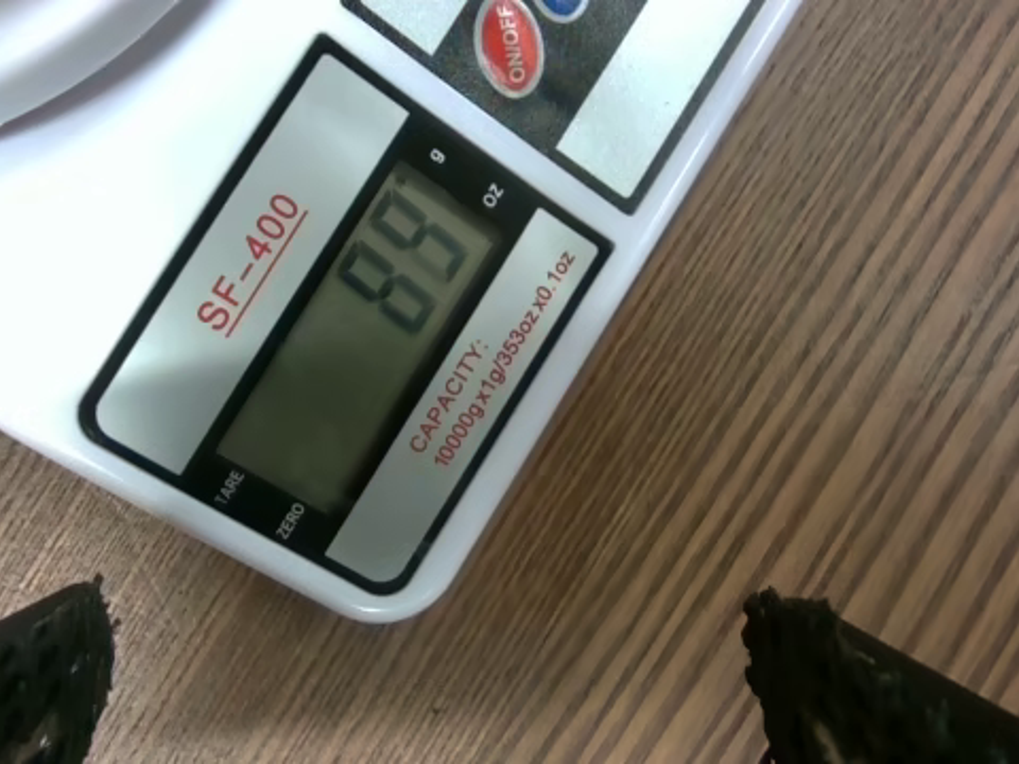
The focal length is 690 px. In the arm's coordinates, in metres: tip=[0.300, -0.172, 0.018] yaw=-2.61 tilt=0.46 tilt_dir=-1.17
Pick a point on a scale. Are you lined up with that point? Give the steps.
Scale: at (260, 276)
Where the gripper would land: (436, 596)
Error right in the image ≈ -0.027 m
Error up in the image ≈ 0.049 m
Image right, in the arm's axes = (cos(yaw), sin(yaw)) = (cos(-2.61), sin(-2.61)) = (-0.862, -0.507)
Image up, in the arm's axes = (-sin(yaw), cos(yaw)) = (0.507, -0.862)
Move = error right × image right + error up × image up = -0.027 × (-0.862, -0.507) + 0.049 × (0.507, -0.862) = (0.048, -0.029) m
Goal = tip + move = (0.300, -0.172) + (0.048, -0.029) = (0.348, -0.201) m
Distance to move = √(0.048² + (-0.029)²) = 0.056 m
Lined up (within 0.02 m)? 0.056 ≥ 0.02, so no
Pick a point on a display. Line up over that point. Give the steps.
Display: at (311, 431)
Where the gripper would land: (436, 596)
Error right in the image ≈ -0.019 m
Error up in the image ≈ 0.026 m
Image right, in the arm's axes = (cos(yaw), sin(yaw)) = (cos(-2.61), sin(-2.61)) = (-0.862, -0.507)
Image up, in the arm's axes = (-sin(yaw), cos(yaw)) = (0.507, -0.862)
Move = error right × image right + error up × image up = -0.019 × (-0.862, -0.507) + 0.026 × (0.507, -0.862) = (0.030, -0.013) m
Goal = tip + move = (0.300, -0.172) + (0.030, -0.013) = (0.330, -0.185) m
Distance to move = √(0.030² + (-0.013)²) = 0.033 m
Lined up before moving (within 0.02 m)? 0.033 ≥ 0.02, so no
